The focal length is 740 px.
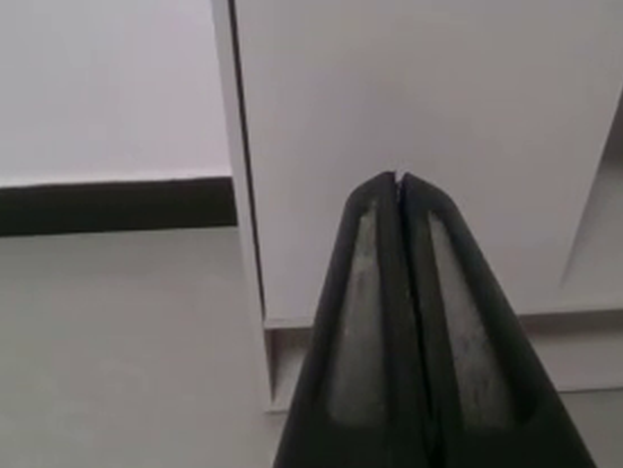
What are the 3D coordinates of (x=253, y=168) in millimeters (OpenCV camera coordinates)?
(-36, -42, 474)

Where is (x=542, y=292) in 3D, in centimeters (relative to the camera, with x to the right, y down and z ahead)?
(18.9, 4.7, 60.1)

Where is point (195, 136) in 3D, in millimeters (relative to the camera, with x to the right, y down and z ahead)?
(-124, -105, 802)

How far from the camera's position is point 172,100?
77.1cm

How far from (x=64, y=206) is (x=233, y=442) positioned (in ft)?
1.118

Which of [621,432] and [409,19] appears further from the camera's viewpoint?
[621,432]

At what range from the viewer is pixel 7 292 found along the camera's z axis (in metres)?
0.818

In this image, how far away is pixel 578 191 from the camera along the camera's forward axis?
521mm

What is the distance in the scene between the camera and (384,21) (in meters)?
0.413

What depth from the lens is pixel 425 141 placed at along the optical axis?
0.475 metres

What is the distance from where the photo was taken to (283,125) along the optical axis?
0.454 meters

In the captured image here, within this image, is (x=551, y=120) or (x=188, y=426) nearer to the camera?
(x=551, y=120)

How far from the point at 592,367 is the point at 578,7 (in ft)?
1.320

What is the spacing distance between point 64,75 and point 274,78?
0.393 metres

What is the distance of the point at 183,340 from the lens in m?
0.770

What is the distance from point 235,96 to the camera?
431mm

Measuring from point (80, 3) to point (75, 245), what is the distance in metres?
0.284

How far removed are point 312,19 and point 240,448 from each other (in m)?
0.427

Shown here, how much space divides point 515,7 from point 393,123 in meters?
0.099

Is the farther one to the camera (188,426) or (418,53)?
(188,426)

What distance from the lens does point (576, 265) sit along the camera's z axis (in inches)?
25.62
